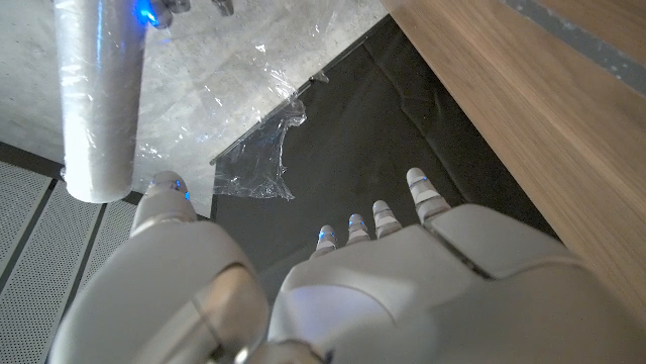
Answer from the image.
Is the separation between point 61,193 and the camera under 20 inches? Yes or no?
no
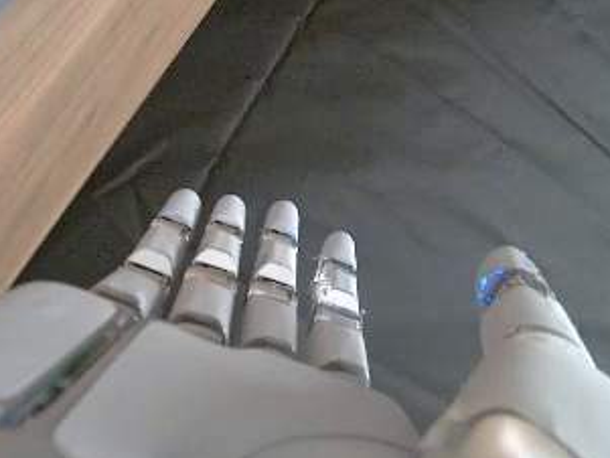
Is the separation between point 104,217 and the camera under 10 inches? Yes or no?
no
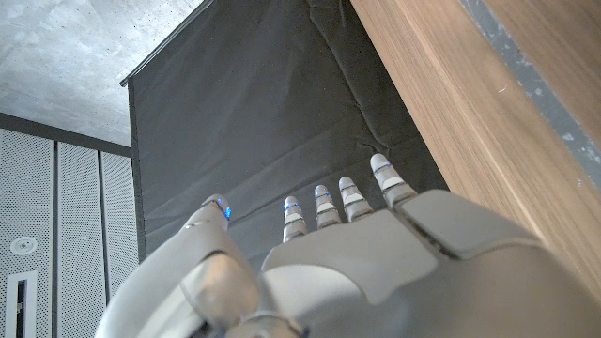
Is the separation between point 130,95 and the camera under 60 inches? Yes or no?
yes
